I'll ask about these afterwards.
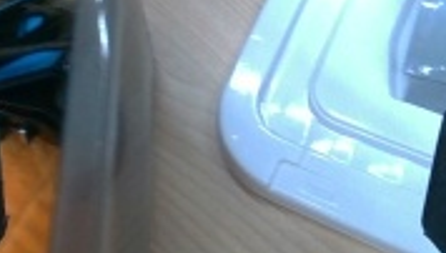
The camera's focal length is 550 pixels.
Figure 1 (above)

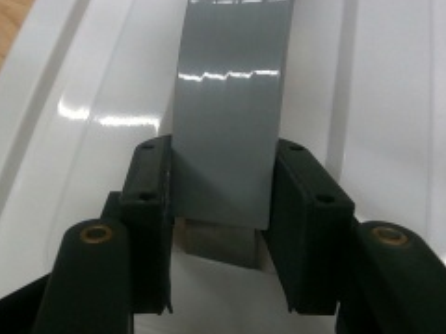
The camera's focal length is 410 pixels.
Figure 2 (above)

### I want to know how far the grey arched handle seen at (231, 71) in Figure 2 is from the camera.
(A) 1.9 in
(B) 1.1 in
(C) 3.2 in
C

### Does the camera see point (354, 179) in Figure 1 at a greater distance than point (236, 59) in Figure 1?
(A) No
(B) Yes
A

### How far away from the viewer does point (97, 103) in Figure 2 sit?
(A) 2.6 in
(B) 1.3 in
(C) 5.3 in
C

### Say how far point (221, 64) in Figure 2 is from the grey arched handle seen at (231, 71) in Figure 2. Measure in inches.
0.1 in.

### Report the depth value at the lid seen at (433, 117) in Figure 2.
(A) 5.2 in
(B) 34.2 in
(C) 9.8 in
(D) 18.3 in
A

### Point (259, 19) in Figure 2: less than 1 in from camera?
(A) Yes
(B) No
B

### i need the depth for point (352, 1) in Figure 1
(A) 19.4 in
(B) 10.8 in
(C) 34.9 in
B

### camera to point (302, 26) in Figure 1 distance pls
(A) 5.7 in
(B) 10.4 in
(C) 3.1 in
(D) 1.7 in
B

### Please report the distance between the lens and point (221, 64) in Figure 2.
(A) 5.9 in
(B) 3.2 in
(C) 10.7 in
B

